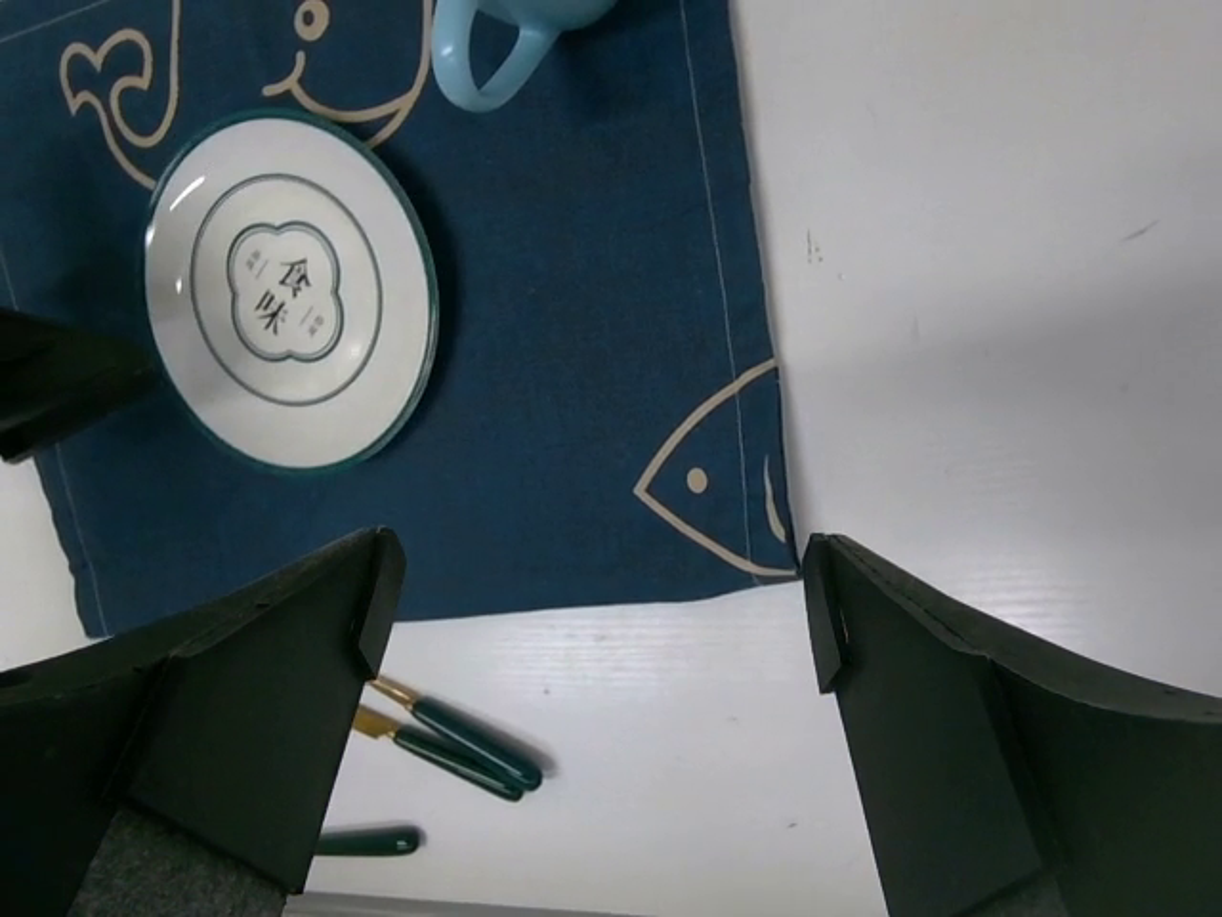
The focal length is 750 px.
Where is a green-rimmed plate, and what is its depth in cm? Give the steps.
Pixel: (291, 291)
Endpoints: (261, 116), (319, 466)
Span in the image = sqrt((319 - 261)**2 + (466 - 116)**2) = 355 px
Physical span ~ 17.7 cm
Depth = focal length * physical span / span in the image = 750 * 17.7 / 355 = 37.4 cm
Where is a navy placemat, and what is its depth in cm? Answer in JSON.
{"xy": [587, 457], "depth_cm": 36.1}
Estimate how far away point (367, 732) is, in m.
0.435
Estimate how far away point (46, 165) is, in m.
0.417
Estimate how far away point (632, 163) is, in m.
0.326
